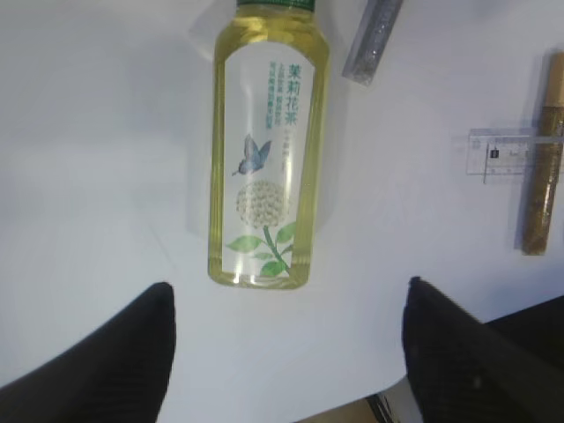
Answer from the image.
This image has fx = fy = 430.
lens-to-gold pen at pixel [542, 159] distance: 28cm
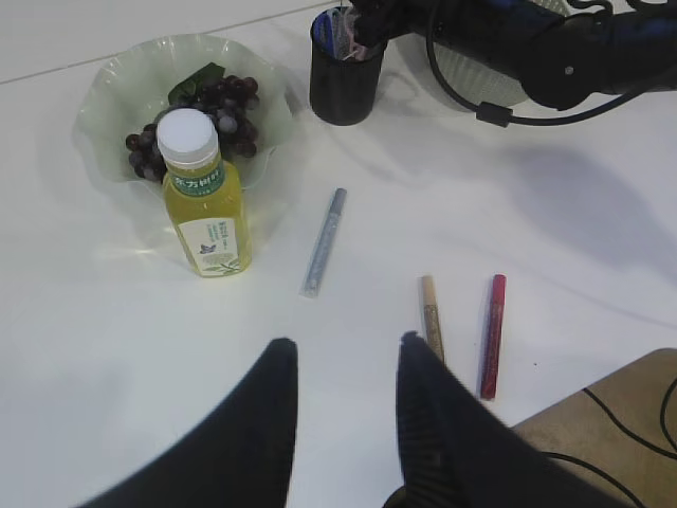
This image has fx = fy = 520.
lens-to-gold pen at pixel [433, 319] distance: 52cm
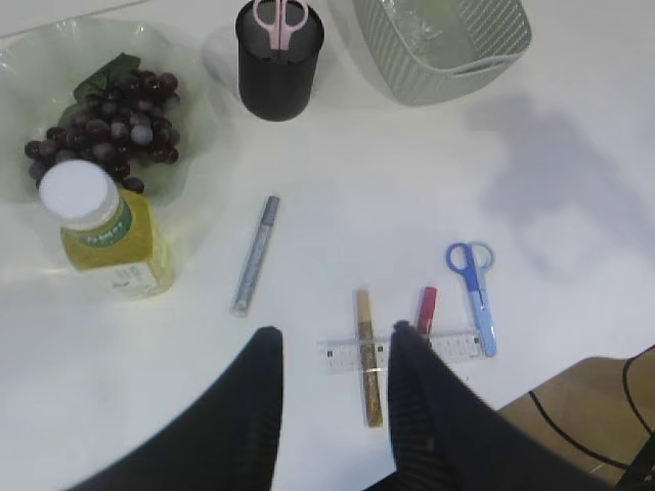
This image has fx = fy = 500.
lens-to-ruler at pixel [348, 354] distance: 49cm
